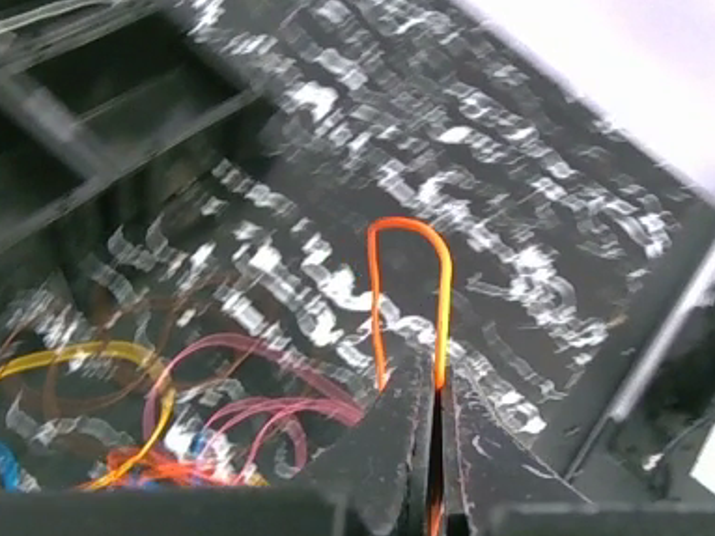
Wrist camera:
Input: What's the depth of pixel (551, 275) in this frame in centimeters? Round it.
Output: around 66 centimeters
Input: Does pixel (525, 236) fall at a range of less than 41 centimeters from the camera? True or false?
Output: false
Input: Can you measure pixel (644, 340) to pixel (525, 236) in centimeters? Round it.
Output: around 15 centimeters
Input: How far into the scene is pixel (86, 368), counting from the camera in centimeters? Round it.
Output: around 51 centimeters
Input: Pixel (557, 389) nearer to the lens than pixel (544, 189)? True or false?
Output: true
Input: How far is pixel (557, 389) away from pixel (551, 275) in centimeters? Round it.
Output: around 11 centimeters
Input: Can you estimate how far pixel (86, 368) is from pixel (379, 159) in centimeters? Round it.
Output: around 31 centimeters
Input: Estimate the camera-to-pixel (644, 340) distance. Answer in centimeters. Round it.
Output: around 64 centimeters
